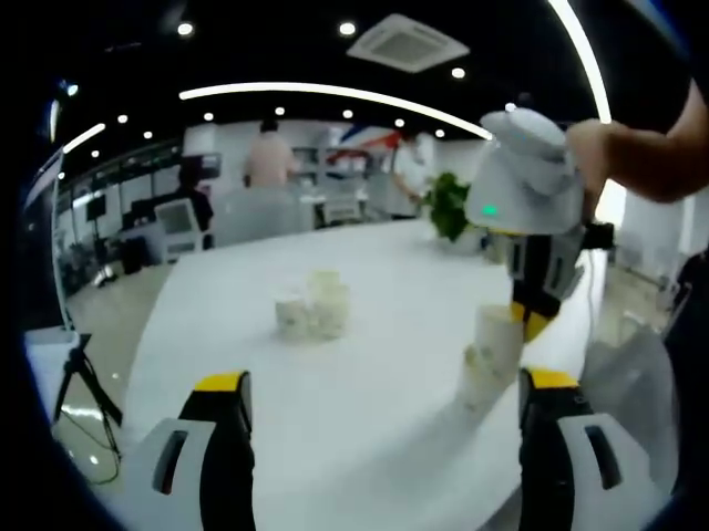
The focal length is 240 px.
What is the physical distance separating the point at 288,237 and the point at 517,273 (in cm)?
107.7

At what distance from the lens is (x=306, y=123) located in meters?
4.422

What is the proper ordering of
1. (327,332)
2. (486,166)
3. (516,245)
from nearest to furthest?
(486,166)
(516,245)
(327,332)

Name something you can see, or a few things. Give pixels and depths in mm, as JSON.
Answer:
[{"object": "potted plant", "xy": [449, 206], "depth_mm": 775}]

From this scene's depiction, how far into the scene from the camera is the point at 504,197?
11.5 centimetres

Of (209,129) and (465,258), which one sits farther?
(209,129)

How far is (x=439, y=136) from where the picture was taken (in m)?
6.125

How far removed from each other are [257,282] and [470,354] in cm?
58.5

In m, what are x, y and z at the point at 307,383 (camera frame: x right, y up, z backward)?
(-0.104, -0.163, -0.309)

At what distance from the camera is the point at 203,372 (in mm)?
288

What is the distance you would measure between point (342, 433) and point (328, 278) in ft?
0.968

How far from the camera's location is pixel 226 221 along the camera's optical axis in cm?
93.8

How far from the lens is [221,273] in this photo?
665 millimetres

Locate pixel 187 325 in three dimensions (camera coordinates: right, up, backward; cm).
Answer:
(-42.8, -12.0, -39.1)

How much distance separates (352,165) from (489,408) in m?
5.810

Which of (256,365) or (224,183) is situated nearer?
(256,365)

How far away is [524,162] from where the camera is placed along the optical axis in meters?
0.094

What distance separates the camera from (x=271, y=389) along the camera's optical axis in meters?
0.288
